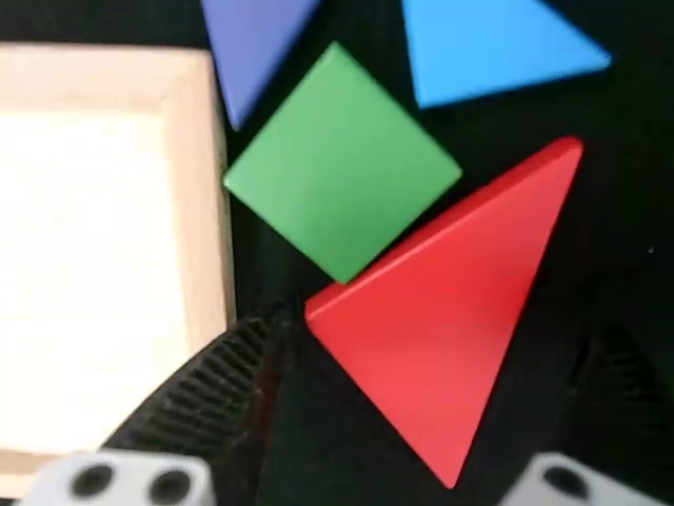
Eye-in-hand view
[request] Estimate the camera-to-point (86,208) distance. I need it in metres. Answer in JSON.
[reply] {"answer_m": 0.111}
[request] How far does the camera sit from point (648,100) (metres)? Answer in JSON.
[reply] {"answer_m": 0.097}
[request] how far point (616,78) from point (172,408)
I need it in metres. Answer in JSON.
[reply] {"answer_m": 0.108}
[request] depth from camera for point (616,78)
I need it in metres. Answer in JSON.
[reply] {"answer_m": 0.096}
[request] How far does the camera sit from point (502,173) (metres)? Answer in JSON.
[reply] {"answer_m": 0.106}
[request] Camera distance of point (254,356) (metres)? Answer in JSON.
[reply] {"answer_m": 0.104}
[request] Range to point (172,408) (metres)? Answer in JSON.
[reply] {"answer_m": 0.089}
